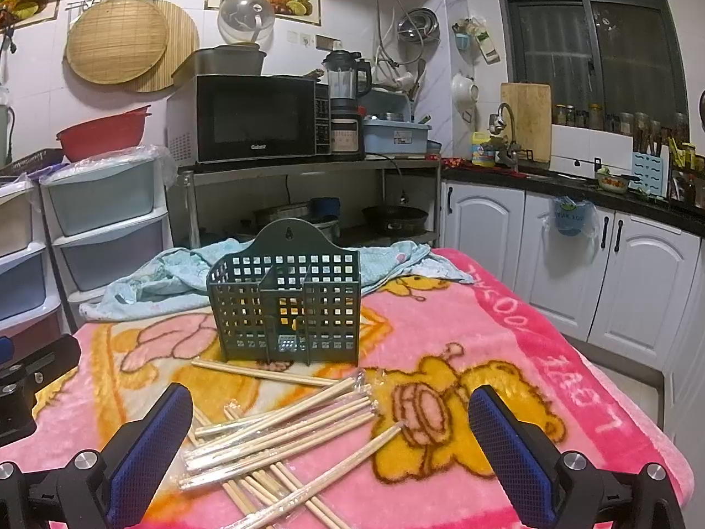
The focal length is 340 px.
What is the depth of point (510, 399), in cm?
32.3
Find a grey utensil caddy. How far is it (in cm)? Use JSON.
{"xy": [286, 299], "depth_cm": 38.6}
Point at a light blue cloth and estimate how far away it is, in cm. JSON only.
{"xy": [169, 284], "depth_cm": 58.3}
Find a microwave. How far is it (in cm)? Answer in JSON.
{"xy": [219, 117], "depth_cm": 80.2}
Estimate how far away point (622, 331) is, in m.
1.01
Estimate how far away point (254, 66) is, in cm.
83.1
